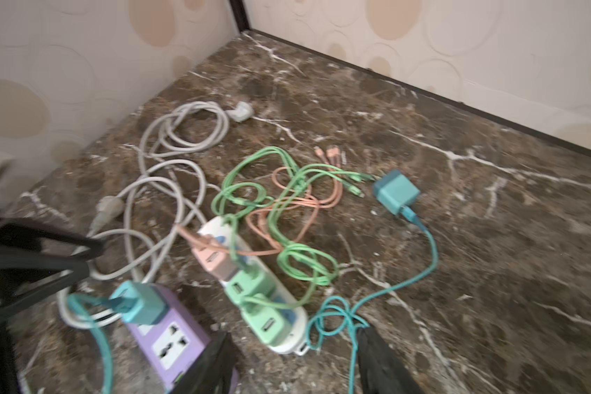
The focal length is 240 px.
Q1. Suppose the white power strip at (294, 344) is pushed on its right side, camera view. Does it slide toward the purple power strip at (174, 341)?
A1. Yes.

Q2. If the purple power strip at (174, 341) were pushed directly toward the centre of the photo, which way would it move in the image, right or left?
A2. Right.

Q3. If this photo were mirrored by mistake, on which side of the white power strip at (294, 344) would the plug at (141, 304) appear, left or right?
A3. Right.

